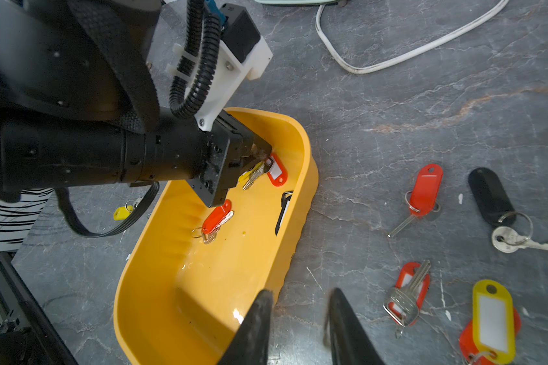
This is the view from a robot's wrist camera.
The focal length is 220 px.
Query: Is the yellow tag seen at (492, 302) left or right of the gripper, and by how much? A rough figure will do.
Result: Should be 14 cm to the right.
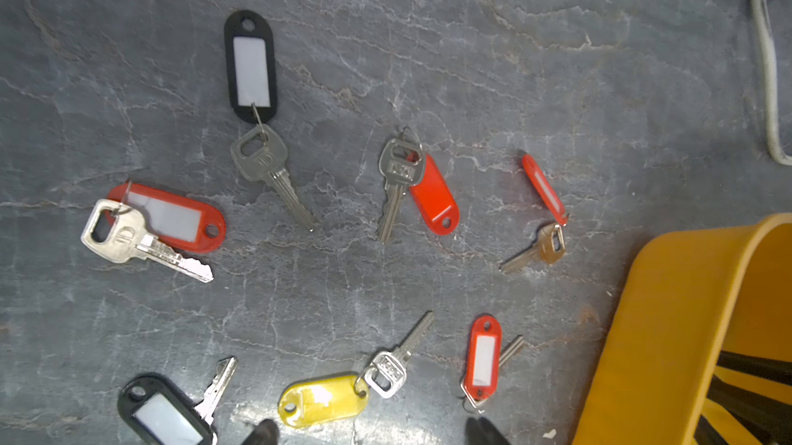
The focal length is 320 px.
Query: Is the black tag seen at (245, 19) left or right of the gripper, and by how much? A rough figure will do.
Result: Should be 6 cm to the left.
